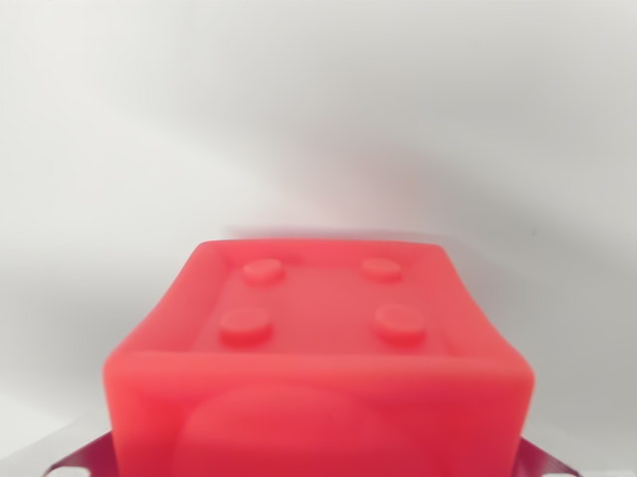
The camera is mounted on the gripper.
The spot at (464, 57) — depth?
11.5 cm

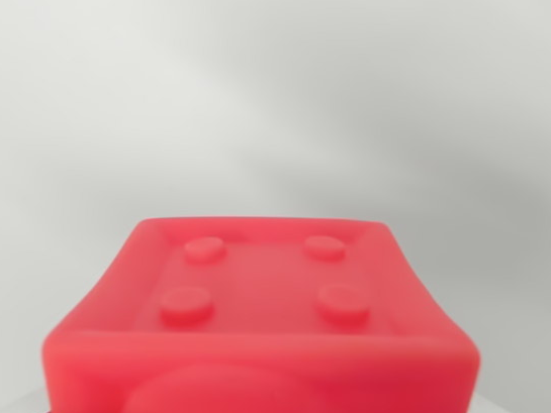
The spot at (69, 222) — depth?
21.8 cm

